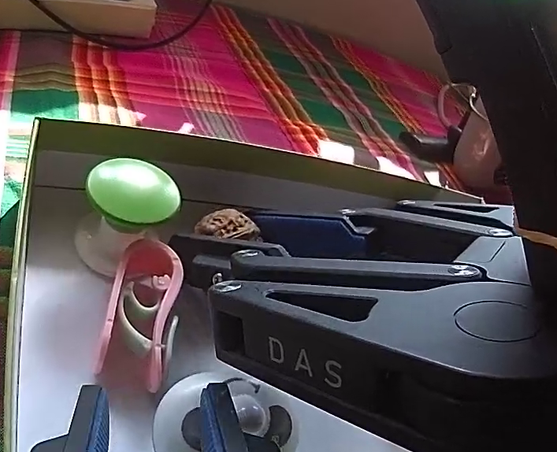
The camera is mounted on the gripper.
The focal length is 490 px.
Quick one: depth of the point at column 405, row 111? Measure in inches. 17 in
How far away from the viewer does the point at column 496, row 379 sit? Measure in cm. 7 cm
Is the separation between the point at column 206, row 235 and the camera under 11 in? yes
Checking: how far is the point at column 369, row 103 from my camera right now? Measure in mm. 405 mm
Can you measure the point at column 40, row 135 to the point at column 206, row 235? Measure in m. 0.07 m
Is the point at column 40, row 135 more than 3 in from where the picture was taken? yes
